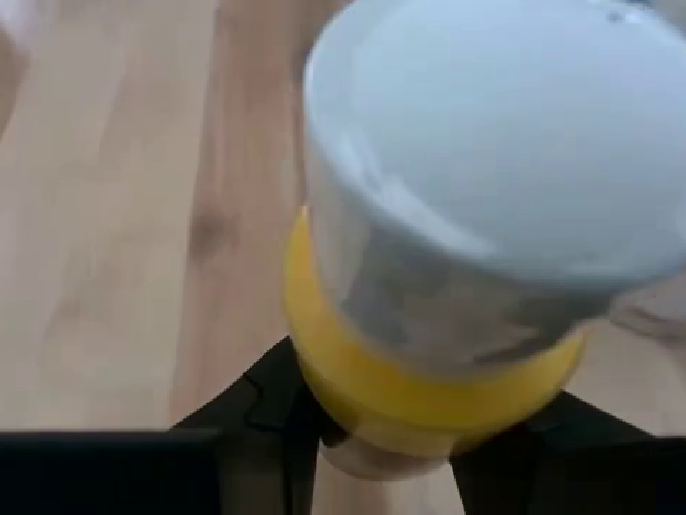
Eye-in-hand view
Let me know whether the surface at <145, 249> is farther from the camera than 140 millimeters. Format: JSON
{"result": true}
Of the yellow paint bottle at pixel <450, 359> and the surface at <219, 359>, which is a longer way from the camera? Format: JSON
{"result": "surface at <219, 359>"}
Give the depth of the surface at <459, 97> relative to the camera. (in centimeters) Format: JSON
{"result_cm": 4.3}
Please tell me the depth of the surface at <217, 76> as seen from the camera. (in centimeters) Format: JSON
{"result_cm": 24.4}
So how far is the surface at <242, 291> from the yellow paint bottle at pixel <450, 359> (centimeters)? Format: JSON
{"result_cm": 12.8}
